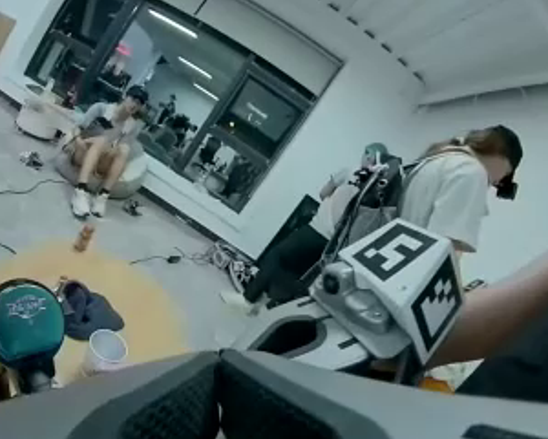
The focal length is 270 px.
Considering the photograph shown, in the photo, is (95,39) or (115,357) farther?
(95,39)

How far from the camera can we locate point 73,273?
24.09 inches

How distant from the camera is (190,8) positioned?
274.8 cm

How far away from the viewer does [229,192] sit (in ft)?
11.159

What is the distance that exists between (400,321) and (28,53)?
4.516 meters

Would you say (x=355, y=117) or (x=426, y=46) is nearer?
(x=426, y=46)

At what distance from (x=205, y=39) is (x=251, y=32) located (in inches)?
22.02

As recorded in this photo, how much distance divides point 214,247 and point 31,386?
2.636 metres

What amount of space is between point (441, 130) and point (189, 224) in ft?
9.636

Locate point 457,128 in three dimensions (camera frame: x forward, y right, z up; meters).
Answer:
(2.489, 1.821, 0.871)

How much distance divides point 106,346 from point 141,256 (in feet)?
4.993

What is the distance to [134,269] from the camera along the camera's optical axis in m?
0.830

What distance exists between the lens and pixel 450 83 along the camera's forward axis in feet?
8.767

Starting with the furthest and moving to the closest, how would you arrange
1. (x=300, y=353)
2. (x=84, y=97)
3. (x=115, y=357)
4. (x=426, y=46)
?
(x=84, y=97) → (x=426, y=46) → (x=115, y=357) → (x=300, y=353)

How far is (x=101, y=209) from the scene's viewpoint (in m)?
1.887

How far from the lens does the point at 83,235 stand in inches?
27.91

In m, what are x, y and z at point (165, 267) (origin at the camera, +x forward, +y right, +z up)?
(1.928, -0.806, -0.367)

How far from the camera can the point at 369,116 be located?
125.05 inches

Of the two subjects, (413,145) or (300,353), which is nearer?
(300,353)

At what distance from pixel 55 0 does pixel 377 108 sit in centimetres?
429.4

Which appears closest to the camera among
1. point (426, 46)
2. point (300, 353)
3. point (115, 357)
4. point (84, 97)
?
point (300, 353)

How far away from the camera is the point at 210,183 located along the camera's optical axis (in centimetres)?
331.6

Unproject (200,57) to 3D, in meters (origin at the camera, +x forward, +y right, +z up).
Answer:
(2.998, -0.837, 1.992)
